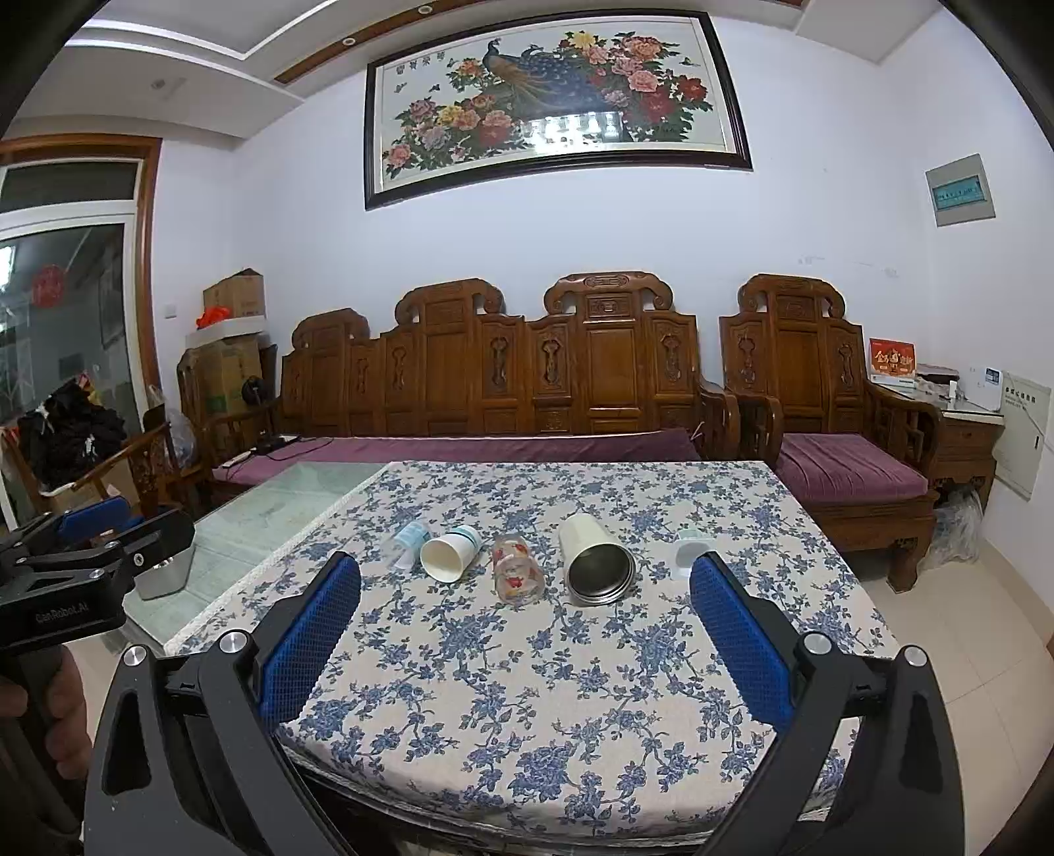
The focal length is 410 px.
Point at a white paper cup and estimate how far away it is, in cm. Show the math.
Position in the image: (448, 554)
Opposite edges: (437, 537), (467, 567)
Size in pixels = √((467 - 437)² + (567 - 537)²) = 42 px
True size ≈ 6.0 cm
Depth = focal length · true size / size in pixels = 410 · 6.0 / 42 = 58.6 cm
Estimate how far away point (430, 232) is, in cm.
166.4
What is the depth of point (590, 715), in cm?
32.8
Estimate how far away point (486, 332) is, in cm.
169.4
